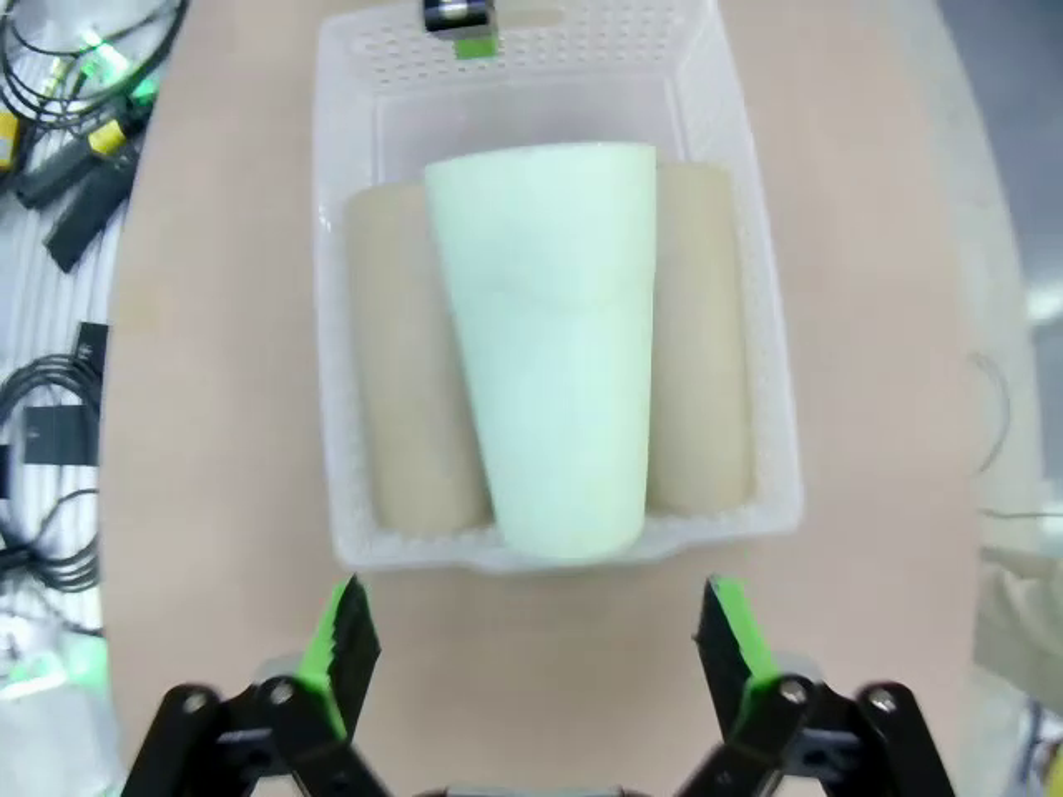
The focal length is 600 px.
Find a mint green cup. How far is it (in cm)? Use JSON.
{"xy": [543, 228], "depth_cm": 18.0}
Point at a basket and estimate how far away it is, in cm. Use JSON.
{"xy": [592, 70], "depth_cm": 35.1}
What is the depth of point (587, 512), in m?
0.225
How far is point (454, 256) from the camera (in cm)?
19.8
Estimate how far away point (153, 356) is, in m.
0.337
